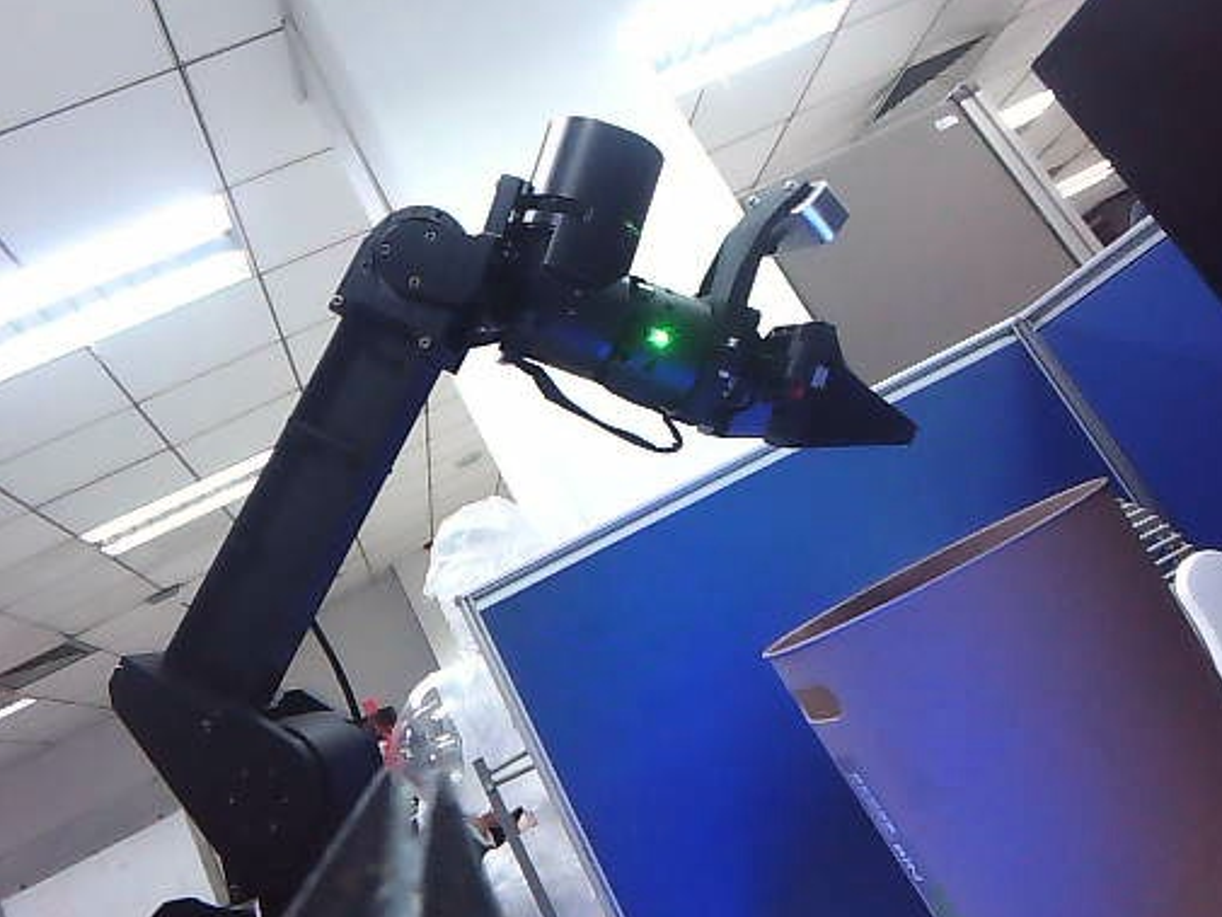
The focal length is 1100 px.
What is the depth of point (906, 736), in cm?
50.8
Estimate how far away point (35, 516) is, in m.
4.265
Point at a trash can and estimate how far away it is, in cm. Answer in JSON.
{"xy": [1019, 705], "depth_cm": 48.6}
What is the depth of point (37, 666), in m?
5.717
